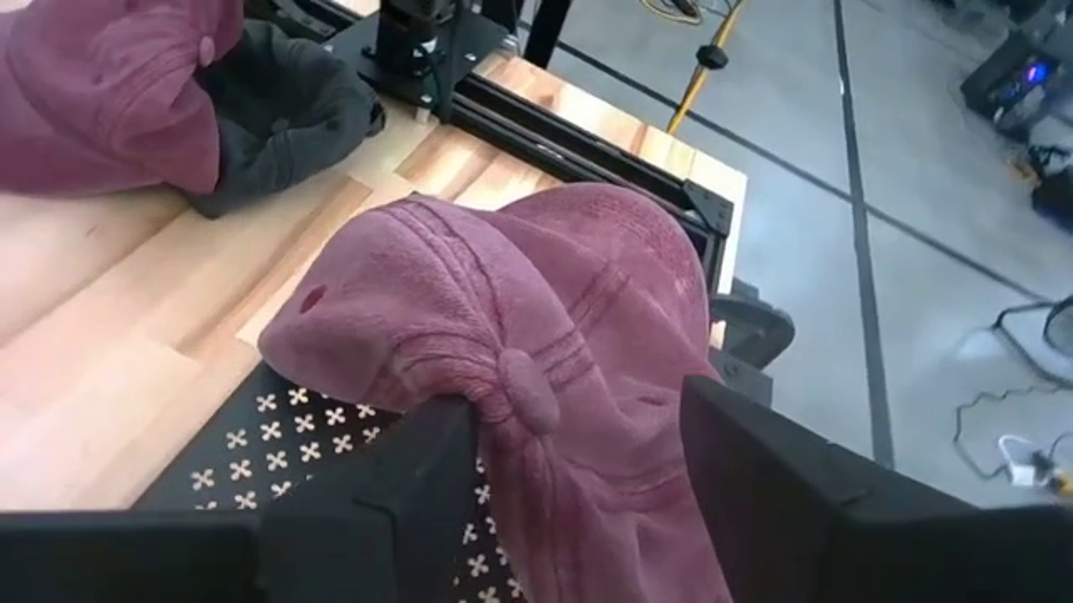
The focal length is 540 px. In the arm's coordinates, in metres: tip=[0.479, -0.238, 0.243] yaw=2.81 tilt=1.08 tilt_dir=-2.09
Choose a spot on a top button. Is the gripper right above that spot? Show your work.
Top button: pixel (528, 394)
Where the gripper would land: (560, 425)
Error right in the picture: about -0.009 m
Error up in the picture: about 0.003 m
Picture right, in the arm's axes = (cos(yaw), sin(yaw)) = (cos(2.81), sin(2.81)) = (-0.946, 0.326)
Picture up, in the arm's axes = (-sin(yaw), cos(yaw)) = (-0.326, -0.946)
Move = error right * picture right + error up * picture up = -0.009 * (-0.946, 0.326) + 0.003 * (-0.326, -0.946) = (0.008, -0.006) m
Goal = tip + move = (0.479, -0.238) + (0.008, -0.006) = (0.487, -0.244) m
Distance to move = sqrt(0.008^2 + (-0.006)^2) = 0.010 m
Lined up (within 0.02 m)? 0.010 < 0.02, so yes
